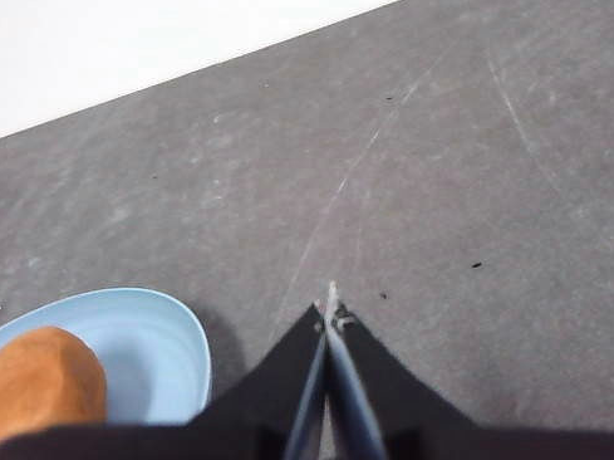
Q1. What's the distance from my viewpoint to the plate at 156,341? In m, please. No need to be exact. Reply in plain English.
A1. The camera is 0.33 metres from the plate at 156,341.

Q2. Measure the plate at 156,341 to the surface at 455,72, straight line. In m, please. No need to be exact. Reply in plain English.
A2. Just about 0.35 metres.

Q3. How far do you reckon the surface at 486,279 is from the surface at 161,62? In m, please. No need to be exact. Reply in plain English.
A3. Straight line: 0.59 metres.

